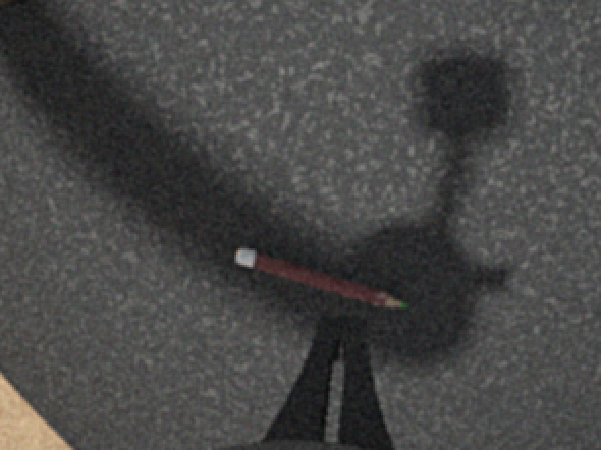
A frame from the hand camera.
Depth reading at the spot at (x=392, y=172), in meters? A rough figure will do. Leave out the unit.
0.29
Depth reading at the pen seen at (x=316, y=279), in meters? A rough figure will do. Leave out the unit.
0.32
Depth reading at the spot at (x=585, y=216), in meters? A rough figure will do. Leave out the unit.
0.28
